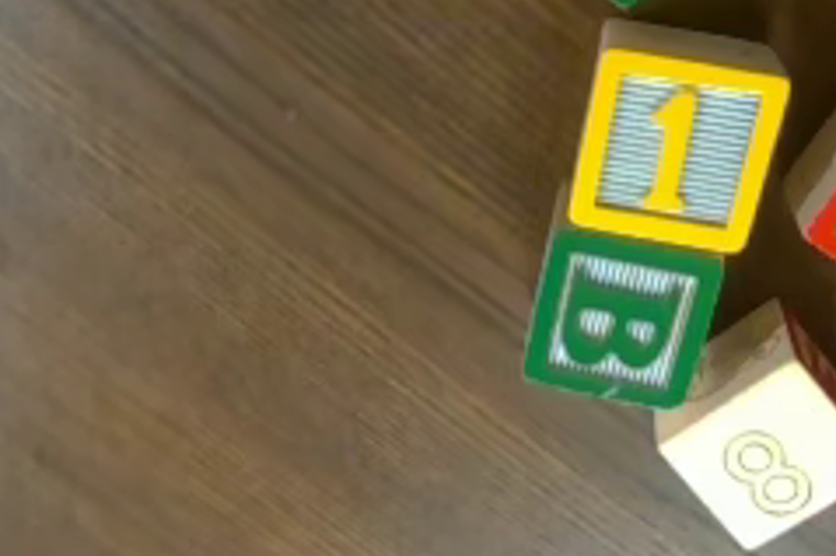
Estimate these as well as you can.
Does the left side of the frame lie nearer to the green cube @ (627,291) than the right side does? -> no
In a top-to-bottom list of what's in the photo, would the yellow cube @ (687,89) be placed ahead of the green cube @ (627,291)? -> yes
